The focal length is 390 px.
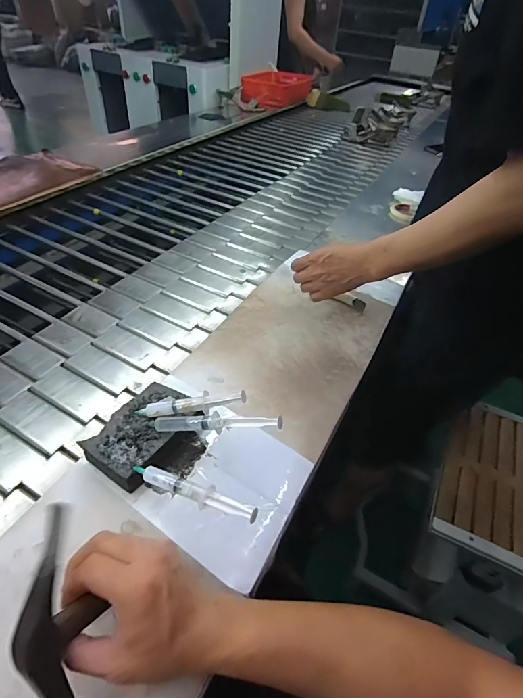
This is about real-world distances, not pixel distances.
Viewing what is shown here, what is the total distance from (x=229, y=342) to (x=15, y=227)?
72.5cm

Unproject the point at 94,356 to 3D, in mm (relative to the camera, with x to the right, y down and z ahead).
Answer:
(-290, 14, 680)

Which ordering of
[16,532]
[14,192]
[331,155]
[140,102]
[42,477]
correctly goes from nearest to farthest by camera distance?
[16,532], [42,477], [14,192], [331,155], [140,102]

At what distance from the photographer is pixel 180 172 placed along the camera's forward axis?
4.482 feet

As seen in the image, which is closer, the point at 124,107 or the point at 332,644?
the point at 332,644

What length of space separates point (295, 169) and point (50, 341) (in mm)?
1139

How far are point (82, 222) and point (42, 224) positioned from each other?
96 millimetres

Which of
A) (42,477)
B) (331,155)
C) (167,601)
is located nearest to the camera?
(167,601)

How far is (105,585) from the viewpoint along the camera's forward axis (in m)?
0.30

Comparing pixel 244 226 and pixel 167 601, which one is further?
pixel 244 226

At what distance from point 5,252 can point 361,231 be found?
902 mm

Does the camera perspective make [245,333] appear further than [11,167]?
No

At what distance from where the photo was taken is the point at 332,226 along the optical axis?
1.07 meters

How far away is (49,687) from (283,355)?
0.47m

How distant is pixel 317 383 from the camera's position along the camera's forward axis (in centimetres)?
60.0

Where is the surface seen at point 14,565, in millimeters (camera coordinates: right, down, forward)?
(-244, 213, 387)

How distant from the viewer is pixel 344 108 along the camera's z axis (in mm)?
2424

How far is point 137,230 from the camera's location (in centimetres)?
107.2

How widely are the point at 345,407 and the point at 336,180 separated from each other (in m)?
1.08

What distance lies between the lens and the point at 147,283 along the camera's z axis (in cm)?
85.0

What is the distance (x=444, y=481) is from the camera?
2.565ft

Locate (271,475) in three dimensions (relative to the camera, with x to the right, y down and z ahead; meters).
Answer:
(0.013, 0.156, 0.485)

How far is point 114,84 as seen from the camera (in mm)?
2154
